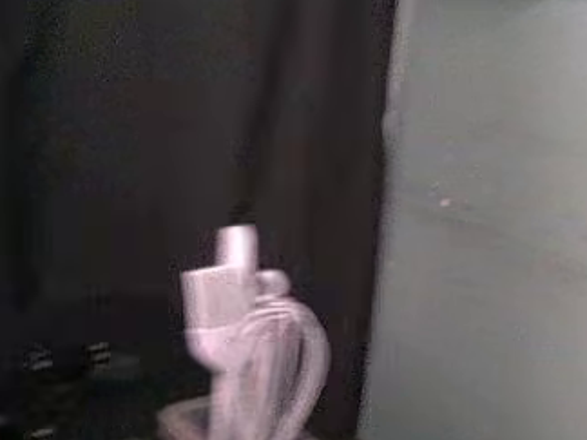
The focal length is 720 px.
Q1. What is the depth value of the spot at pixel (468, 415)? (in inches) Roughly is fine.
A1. 38

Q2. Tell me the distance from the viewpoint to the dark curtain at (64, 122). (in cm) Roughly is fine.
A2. 89

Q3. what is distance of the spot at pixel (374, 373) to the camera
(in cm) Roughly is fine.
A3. 112

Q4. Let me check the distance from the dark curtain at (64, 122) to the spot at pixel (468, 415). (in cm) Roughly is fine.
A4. 65

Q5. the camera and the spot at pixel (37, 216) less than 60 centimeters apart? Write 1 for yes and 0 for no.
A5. 0

